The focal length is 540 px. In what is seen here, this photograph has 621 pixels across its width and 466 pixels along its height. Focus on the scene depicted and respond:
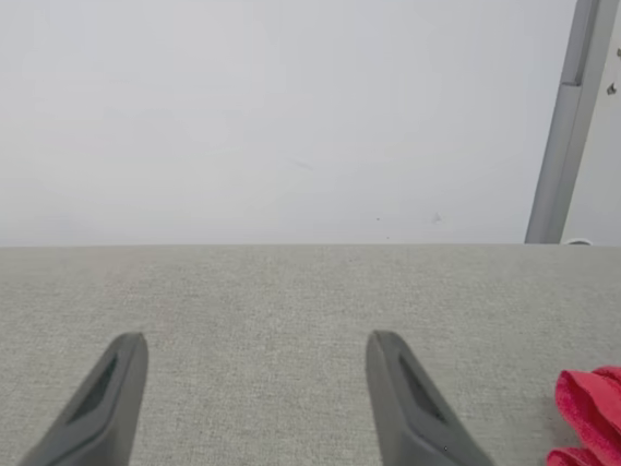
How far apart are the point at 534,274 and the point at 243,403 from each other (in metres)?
0.231

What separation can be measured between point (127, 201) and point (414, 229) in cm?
35.1

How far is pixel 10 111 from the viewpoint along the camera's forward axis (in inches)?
23.06

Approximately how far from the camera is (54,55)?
56.2 centimetres

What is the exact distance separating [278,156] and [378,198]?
12.8 cm

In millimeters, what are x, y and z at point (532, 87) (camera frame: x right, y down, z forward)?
(230, -152, 606)

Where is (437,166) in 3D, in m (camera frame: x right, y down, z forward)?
(0.141, -0.074, 0.641)

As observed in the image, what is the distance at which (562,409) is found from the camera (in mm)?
251

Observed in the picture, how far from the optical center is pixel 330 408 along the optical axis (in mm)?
274

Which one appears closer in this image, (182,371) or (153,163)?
(182,371)

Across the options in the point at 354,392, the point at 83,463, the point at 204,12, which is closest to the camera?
the point at 83,463

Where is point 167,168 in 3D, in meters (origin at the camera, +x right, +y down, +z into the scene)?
(-0.169, -0.076, 0.627)

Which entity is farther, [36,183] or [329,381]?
[36,183]

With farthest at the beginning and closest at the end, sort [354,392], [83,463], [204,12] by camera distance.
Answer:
[204,12]
[354,392]
[83,463]

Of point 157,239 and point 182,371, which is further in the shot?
point 157,239

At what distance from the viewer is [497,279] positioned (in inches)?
15.21

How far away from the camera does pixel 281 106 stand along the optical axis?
1.974ft

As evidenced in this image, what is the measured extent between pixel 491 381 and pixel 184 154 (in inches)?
17.29

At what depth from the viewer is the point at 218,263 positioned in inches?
15.97

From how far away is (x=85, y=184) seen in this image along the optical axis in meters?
0.631

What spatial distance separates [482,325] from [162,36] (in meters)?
0.430

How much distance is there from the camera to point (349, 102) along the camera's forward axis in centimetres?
60.3

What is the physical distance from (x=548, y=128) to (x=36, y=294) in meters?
0.545
